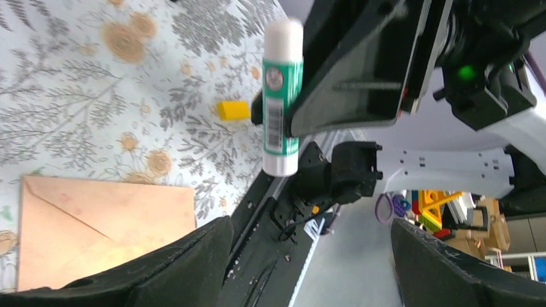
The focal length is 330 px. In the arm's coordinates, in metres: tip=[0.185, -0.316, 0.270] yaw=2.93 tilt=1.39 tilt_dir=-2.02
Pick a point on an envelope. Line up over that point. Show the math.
Envelope: at (93, 222)
Spot straight below the gripper: (87, 270)
Gap right in the picture: about -0.006 m
Gap up in the picture: about 0.043 m
Picture right, in the arm's axes = (cos(yaw), sin(yaw)) = (cos(2.93), sin(2.93)) = (-0.978, 0.210)
Picture up, in the arm's axes = (-sin(yaw), cos(yaw)) = (-0.210, -0.978)
Move = gap right * picture right + gap up * picture up = -0.006 * (-0.978, 0.210) + 0.043 * (-0.210, -0.978) = (-0.003, -0.043) m
Goal = tip + move = (0.185, -0.316) + (-0.003, -0.043) = (0.182, -0.359) m
Distance to move = sqrt((-0.003)^2 + (-0.043)^2) = 0.043 m
Lined up before the move (within 0.02 m)? 0.043 >= 0.02, so no
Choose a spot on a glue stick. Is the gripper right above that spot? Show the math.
Glue stick: at (285, 30)
Spot straight below the gripper: (87, 270)
Gap right in the picture: about -0.039 m (as if seen from straight overhead; perspective puts the point's pixel right of the landing spot)
Gap up in the picture: about 0.076 m
Picture right, in the arm's axes = (cos(yaw), sin(yaw)) = (cos(2.93), sin(2.93)) = (-0.978, 0.210)
Picture up, in the arm's axes = (-sin(yaw), cos(yaw)) = (-0.210, -0.978)
Move = gap right * picture right + gap up * picture up = -0.039 * (-0.978, 0.210) + 0.076 * (-0.210, -0.978) = (0.022, -0.083) m
Goal = tip + move = (0.185, -0.316) + (0.022, -0.083) = (0.207, -0.399) m
Distance to move = sqrt(0.022^2 + (-0.083)^2) = 0.086 m
Lined up (within 0.02 m)? 0.086 >= 0.02, so no
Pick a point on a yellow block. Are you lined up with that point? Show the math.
Yellow block: at (234, 109)
Spot straight below the gripper: (87, 270)
Gap right in the picture: about 0.127 m
Gap up in the picture: about 0.241 m
Picture right, in the arm's axes = (cos(yaw), sin(yaw)) = (cos(2.93), sin(2.93)) = (-0.978, 0.210)
Picture up, in the arm's axes = (-sin(yaw), cos(yaw)) = (-0.210, -0.978)
Move = gap right * picture right + gap up * picture up = 0.127 * (-0.978, 0.210) + 0.241 * (-0.210, -0.978) = (-0.175, -0.209) m
Goal = tip + move = (0.185, -0.316) + (-0.175, -0.209) = (0.010, -0.525) m
Distance to move = sqrt((-0.175)^2 + (-0.209)^2) = 0.273 m
Lined up (within 0.02 m)? 0.273 >= 0.02, so no
